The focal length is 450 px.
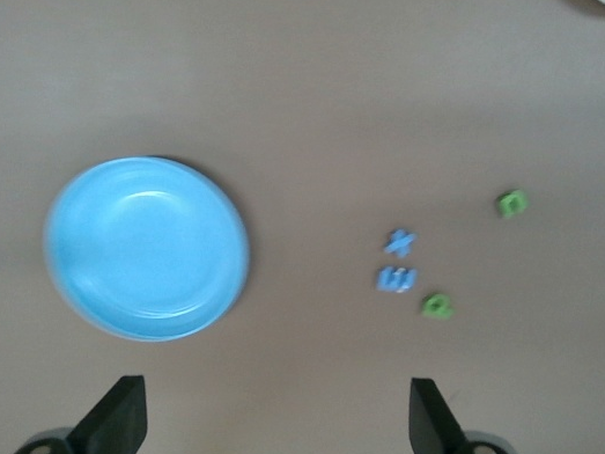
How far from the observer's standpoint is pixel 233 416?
1.791 ft

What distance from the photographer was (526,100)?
1.502 feet

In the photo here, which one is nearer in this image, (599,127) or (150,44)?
(150,44)

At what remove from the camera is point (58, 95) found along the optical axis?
0.438 m

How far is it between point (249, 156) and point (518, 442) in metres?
0.502

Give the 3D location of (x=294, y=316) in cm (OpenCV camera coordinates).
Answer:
(-0.9, 10.3, 51.2)

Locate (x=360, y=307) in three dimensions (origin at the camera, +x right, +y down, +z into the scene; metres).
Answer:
(0.066, 0.092, 0.513)

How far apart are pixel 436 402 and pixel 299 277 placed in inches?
14.71

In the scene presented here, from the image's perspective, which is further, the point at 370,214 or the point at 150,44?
the point at 370,214

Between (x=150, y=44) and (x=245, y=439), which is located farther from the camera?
(x=245, y=439)

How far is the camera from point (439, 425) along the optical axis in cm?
11.7

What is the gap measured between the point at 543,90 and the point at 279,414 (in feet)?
1.541

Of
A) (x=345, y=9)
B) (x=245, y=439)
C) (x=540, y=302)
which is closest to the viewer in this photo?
(x=345, y=9)

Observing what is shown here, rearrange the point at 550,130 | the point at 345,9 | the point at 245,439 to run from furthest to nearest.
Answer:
1. the point at 245,439
2. the point at 550,130
3. the point at 345,9

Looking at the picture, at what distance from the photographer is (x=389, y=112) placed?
45.6 cm

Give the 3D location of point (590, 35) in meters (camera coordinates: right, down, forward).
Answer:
(0.287, -0.191, 0.444)

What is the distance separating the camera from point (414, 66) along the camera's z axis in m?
0.445

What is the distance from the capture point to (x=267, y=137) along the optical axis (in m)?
0.457

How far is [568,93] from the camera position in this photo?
1.503ft

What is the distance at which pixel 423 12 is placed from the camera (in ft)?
1.416

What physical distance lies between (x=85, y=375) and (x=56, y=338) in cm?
5.6

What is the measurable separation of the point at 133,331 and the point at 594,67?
1.825ft

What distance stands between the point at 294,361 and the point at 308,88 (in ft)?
1.011
